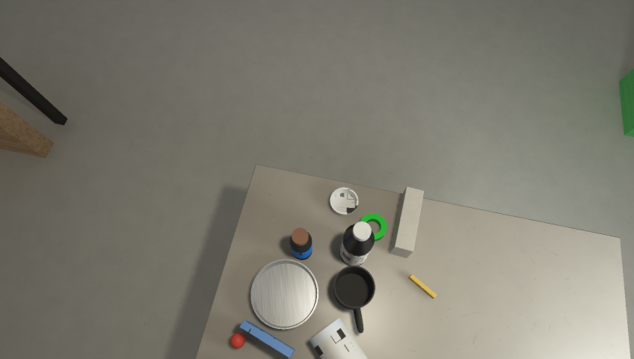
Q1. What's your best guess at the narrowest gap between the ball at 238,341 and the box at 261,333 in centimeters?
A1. ~1.0 centimeters

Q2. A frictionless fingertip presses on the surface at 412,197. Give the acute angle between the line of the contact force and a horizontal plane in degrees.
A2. ~90°

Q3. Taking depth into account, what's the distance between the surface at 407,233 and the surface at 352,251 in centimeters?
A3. ~13.8 centimeters

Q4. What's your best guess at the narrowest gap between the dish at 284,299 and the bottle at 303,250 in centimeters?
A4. ~0.8 centimeters

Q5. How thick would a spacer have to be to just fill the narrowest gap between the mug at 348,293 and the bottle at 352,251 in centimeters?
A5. ~0.8 centimeters

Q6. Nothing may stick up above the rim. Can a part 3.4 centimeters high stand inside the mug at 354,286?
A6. yes

